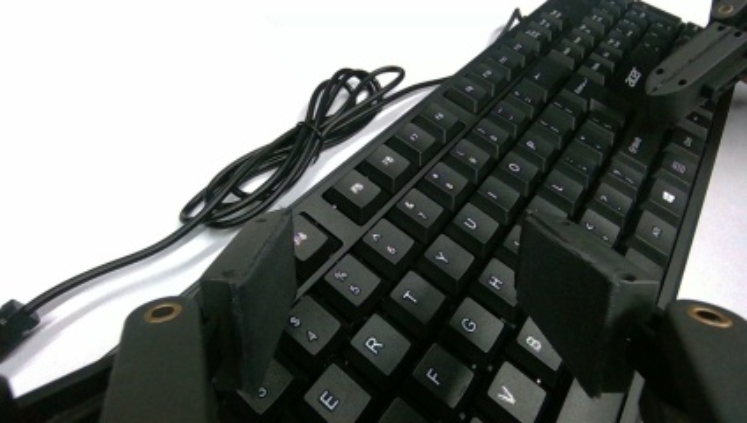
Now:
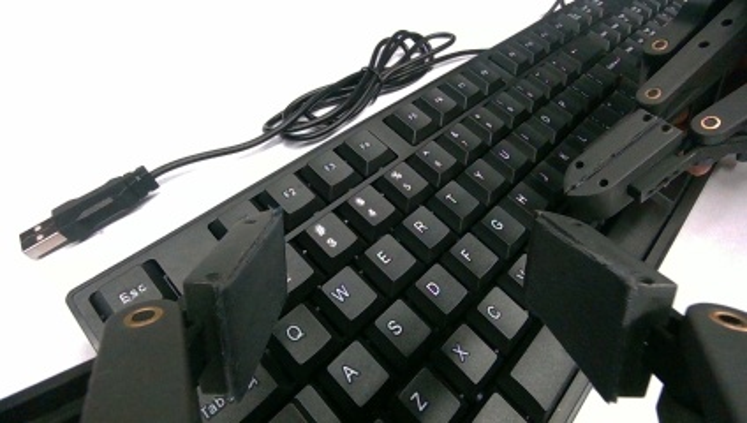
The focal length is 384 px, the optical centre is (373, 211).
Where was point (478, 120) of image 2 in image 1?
[439, 180]
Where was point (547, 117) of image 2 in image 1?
[517, 163]
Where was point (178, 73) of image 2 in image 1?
[74, 151]
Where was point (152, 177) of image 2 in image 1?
[27, 311]
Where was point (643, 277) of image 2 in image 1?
on the gripper
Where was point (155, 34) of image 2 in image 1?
[45, 102]
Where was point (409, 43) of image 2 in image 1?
[354, 82]
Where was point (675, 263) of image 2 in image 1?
hidden
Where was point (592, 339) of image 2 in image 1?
on the gripper
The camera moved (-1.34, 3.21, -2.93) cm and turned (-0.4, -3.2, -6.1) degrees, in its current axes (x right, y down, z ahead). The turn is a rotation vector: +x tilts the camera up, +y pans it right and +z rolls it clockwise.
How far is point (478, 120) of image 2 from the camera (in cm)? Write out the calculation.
Match in image 1: (439, 180)
Lens distortion: small
Without the rotation = (439, 180) rotated by (0.4, 3.2, 6.1) degrees = (464, 185)
Parallax in y = 185 - 120 = 65 px
Pixels from centre = 185 - 211 = -26 px
Depth = (focal length * move down - pixels from centre * move ahead) / parallax = (384 * 3.21 - (-26) * (-2.93)) / 65 = (1232.64 - 76.18) / 65 = 1156.46 / 65 = 17.8 cm
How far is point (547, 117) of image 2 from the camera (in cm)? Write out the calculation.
Match in image 1: (517, 163)
Lens distortion: small
Without the rotation = (517, 163) rotated by (0.4, 3.2, 6.1) degrees = (547, 176)
Parallax in y = 176 - 117 = 59 px
Pixels from centre = 176 - 211 = -35 px
Depth = (focal length * move down - pixels from centre * move ahead) / parallax = (384 * 3.21 - (-35) * (-2.93)) / 59 = (1232.64 - 102.55) / 59 = 1130.09 / 59 = 19.2 cm
